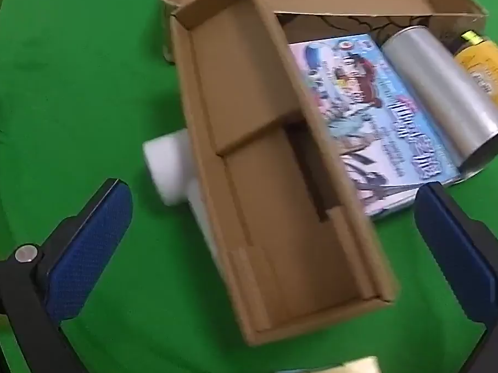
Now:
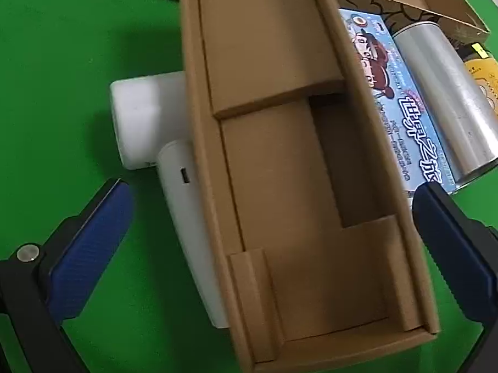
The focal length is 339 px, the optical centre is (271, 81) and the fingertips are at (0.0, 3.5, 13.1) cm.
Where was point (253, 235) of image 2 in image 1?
[258, 238]
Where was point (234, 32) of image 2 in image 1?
[221, 88]
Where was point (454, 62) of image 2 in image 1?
[441, 58]
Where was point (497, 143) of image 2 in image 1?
[492, 124]
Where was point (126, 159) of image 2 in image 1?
[165, 200]
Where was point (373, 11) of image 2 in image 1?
[361, 31]
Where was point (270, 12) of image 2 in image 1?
[244, 66]
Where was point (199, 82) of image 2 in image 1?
[198, 130]
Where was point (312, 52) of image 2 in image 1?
[277, 92]
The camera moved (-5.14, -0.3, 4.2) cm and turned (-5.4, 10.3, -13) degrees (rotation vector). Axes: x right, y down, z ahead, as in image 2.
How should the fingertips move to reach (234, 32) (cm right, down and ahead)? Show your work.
In image 1: (221, 88)
Lens distortion: small
With the camera's turn undone = (221, 88) rotated by (5.4, -10.3, 13) degrees = (160, 37)
Shift in x = 160 - 234 = -74 px
Pixels from centre = 160 - 271 = -111 px
Depth = (focal length × move right - pixels from centre × move ahead) / shift = (339 × (-5.14) - (-111) × 4.2) / (-74) = (-1742.46 - (-466.2)) / (-74) = -1276.26 / (-74) = 17.2 cm
Right of the camera = (x - centre x) × depth / focal length = (234 - 271) × 17.2 / 339 = -1.9 cm
Down from the camera = (y - centre y) × depth / focal length = (32 - 81) × 17.2 / 339 = -2.5 cm
Offset = (right, down, depth) - fingertips = (-1.9, -2.5, 17.2) - (0.0, 3.5, 13.1) = (-1.9, -6.0, 4.1) cm
Would closing now pinch that exact spot? no
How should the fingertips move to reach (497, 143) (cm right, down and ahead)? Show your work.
In image 1: (492, 124)
Lens distortion: too large to triangulate
Depth by eye ≈ 21.9 cm
Right of the camera ≈ 17.6 cm
Down from the camera ≈ 4.9 cm
Offset = (right, down, depth) - fingertips = (17.6, 4.9, 21.9) - (0.0, 3.5, 13.1) = (17.6, 1.4, 8.8) cm
Would closing now pinch that exact spot? no
